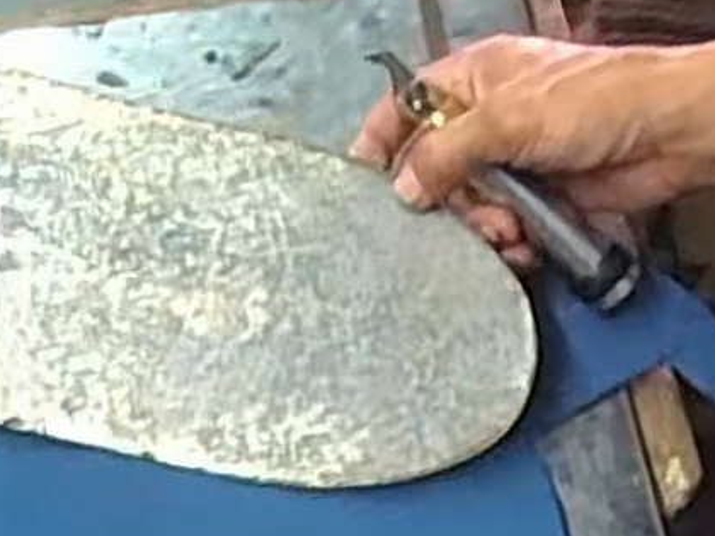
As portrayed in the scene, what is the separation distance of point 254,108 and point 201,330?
0.158 meters

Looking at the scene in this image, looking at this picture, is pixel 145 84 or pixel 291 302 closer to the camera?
pixel 291 302

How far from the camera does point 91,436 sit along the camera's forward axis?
0.507 m

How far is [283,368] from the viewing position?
20.09 inches

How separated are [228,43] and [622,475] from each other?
0.296m

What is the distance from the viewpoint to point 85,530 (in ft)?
1.629

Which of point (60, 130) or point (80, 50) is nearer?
point (60, 130)

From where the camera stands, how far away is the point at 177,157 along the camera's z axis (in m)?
0.534

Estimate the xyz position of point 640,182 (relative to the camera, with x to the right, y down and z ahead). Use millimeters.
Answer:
(107, -33, 494)

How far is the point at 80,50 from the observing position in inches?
25.98

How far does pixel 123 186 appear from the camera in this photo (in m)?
0.534

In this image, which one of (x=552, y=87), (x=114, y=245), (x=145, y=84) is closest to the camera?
(x=552, y=87)

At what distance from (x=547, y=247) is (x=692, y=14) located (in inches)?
56.23

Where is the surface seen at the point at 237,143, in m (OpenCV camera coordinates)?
(-0.051, -0.052, 0.534)

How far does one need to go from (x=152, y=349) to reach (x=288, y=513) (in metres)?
0.085

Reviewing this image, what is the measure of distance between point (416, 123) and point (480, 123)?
0.046 meters

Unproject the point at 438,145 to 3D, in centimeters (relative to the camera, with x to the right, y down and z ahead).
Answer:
(3.1, -4.8, 49.9)

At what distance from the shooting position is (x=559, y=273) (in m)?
0.533

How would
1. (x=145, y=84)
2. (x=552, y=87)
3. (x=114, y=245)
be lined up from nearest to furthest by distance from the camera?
(x=552, y=87), (x=114, y=245), (x=145, y=84)

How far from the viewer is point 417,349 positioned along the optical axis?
51.0 centimetres

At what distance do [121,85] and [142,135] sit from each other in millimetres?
116

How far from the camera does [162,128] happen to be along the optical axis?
53.9 centimetres

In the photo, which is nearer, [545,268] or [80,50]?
[545,268]
